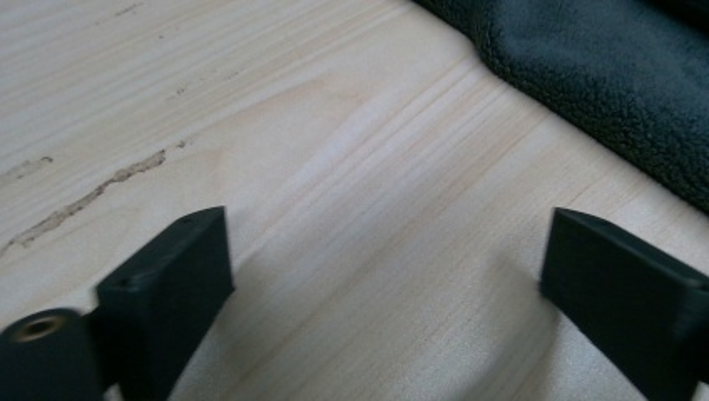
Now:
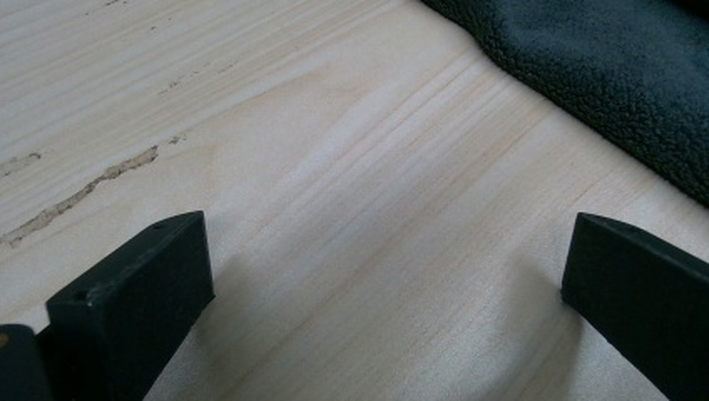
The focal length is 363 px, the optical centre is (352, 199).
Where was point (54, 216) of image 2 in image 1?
[65, 217]
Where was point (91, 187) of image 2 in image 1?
[101, 190]
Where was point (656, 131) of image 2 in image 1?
[647, 135]
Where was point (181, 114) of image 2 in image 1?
[188, 119]
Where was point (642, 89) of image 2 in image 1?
[633, 95]
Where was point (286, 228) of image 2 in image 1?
[290, 228]
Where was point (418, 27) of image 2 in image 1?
[418, 36]
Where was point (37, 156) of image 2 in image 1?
[49, 159]
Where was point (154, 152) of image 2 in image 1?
[162, 156]
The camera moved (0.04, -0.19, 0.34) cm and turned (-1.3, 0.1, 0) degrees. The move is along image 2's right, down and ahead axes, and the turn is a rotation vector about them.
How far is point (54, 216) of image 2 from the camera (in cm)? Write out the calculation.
Same point in image 1: (65, 217)
Lens distortion: small
Without the rotation = (65, 217) rotated by (1.3, -0.1, 0) degrees = (64, 209)
Shift in x = 64 - 54 = 10 px
Pixels from centre = 64 - 352 = -288 px
Depth = (focal length · move right - pixels from centre · move ahead) / shift = (363 · 0.04 - (-288) · 0.34) / 10 = (14.52 - (-97.92)) / 10 = 112.44 / 10 = 11.2 cm
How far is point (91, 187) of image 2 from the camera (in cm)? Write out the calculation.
Same point in image 1: (101, 190)
Lens distortion: small
Without the rotation = (101, 190) rotated by (1.3, -0.1, 0) degrees = (100, 182)
Shift in x = 100 - 91 = 9 px, too small to triangulate
Estimated depth ≈ 11.1 cm
